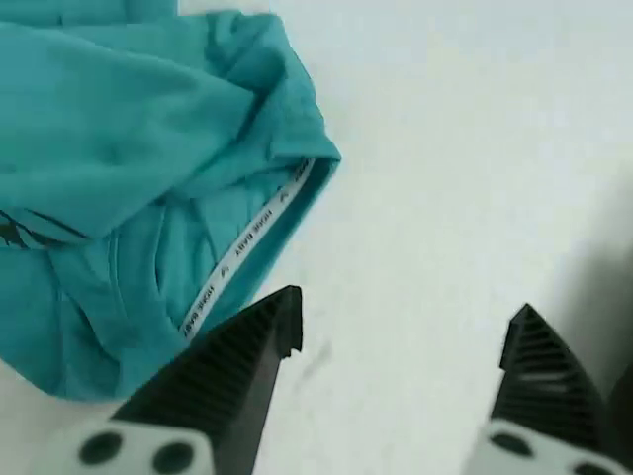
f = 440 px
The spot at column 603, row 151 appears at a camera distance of 23.9 centimeters.
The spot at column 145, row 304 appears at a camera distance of 21.3 centimeters.
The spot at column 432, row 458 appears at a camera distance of 22.6 centimeters.
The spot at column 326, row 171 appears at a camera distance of 23.4 centimeters.
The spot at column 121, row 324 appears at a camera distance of 21.3 centimeters.
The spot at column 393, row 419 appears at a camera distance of 22.7 centimeters.
